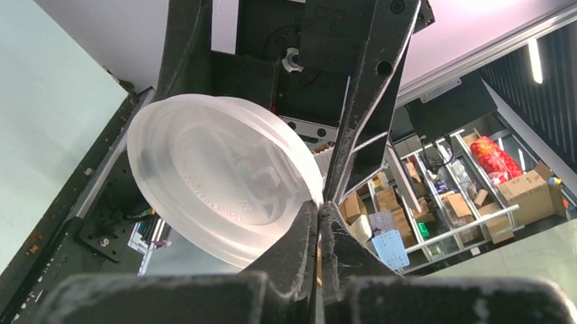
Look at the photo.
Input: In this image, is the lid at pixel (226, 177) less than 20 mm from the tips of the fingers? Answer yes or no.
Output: No.
